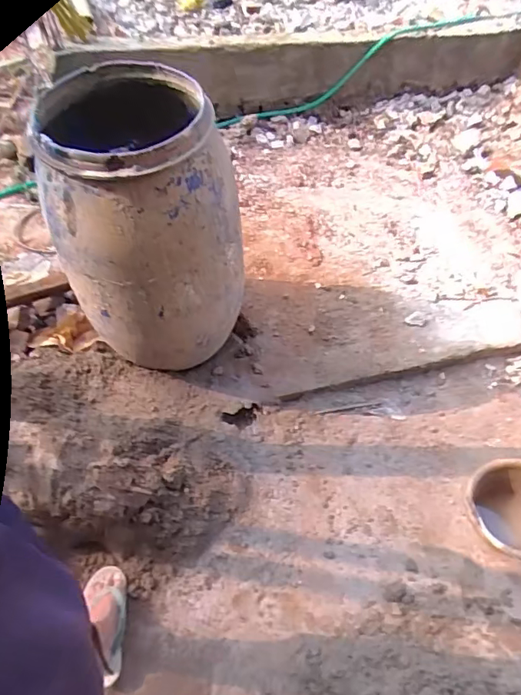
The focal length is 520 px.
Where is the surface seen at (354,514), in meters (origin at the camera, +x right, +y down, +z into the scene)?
(0.263, 0.467, 1.440)

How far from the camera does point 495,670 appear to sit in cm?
122.8

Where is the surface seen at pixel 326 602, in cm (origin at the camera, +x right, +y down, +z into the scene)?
(16.6, 64.3, 130.1)

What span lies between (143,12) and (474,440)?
1709 millimetres

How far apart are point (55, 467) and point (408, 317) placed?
120.2 cm

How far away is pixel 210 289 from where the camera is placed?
4.060ft

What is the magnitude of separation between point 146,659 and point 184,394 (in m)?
0.657

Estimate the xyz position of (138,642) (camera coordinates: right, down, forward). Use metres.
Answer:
(-0.290, 0.702, 1.229)

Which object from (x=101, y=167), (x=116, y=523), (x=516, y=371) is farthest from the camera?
(x=516, y=371)

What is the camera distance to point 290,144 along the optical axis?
2059mm

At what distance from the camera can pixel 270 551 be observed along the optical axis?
135.6cm

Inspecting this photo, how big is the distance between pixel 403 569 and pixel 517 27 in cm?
222.0

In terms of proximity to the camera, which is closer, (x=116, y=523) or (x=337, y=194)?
(x=116, y=523)

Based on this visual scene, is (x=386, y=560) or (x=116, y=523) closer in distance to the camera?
(x=116, y=523)

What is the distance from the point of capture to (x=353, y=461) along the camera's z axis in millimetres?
1529

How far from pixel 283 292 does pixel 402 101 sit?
109.0 cm

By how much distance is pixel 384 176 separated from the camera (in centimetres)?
208.3

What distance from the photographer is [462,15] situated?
2.148 m

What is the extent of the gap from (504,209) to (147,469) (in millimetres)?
1694

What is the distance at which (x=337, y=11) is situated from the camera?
1918 millimetres

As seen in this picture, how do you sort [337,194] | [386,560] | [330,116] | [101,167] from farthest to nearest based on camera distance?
1. [330,116]
2. [337,194]
3. [386,560]
4. [101,167]

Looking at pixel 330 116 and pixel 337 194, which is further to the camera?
pixel 330 116

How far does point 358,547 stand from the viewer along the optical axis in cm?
139.0
